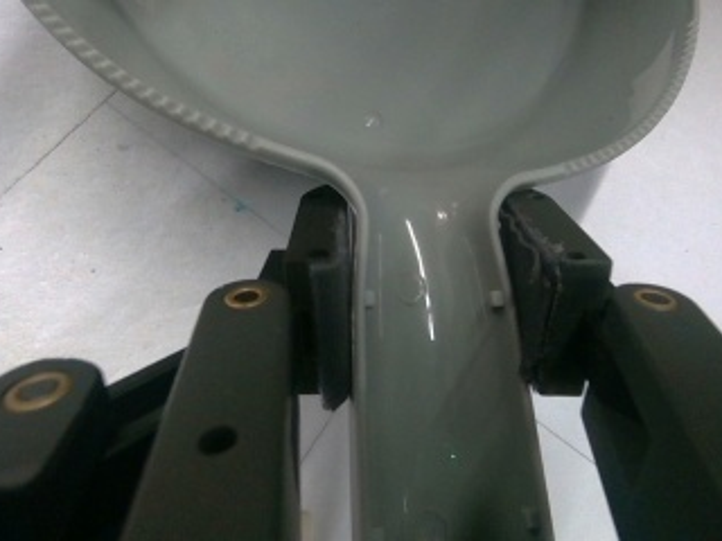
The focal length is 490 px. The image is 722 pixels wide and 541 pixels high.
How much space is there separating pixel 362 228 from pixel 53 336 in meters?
0.076

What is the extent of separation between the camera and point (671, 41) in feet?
0.392

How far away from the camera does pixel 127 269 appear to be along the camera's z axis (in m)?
0.120

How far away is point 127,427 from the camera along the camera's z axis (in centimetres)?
6.9

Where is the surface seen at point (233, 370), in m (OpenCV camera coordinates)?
(-0.016, 0.013, 0.064)

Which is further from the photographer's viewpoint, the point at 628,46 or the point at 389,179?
the point at 628,46

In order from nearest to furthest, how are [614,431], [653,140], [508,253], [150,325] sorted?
[614,431] < [508,253] < [150,325] < [653,140]

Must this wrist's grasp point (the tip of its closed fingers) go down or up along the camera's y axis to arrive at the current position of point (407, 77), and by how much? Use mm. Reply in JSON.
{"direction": "up", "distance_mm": 49}

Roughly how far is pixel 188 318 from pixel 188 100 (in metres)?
0.050

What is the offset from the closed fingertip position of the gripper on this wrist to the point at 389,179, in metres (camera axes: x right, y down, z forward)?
(-0.005, -0.015, 0.000)

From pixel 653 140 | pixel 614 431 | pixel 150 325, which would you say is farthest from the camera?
pixel 653 140

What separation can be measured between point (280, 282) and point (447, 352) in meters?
0.032

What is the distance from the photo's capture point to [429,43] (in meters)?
0.140

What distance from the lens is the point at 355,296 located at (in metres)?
0.090

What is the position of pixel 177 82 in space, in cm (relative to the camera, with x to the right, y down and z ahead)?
(-4.0, -4.1, 11.0)

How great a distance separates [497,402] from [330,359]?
0.030m

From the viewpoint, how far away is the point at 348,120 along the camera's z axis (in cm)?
12.9

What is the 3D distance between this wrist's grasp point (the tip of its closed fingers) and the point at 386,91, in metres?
0.052

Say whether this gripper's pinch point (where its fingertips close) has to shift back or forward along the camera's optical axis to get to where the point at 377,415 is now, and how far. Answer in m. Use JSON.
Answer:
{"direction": "back", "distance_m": 0.024}

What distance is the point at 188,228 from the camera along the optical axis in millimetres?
124

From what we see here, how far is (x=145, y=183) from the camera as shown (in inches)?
4.91

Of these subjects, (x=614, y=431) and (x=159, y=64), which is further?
(x=159, y=64)

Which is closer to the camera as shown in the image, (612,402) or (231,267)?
(612,402)

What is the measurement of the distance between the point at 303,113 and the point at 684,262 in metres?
0.128

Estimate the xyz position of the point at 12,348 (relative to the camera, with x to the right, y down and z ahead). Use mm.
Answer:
(-76, 17, 112)

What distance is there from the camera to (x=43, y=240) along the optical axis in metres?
0.118

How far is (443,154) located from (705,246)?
0.324 ft
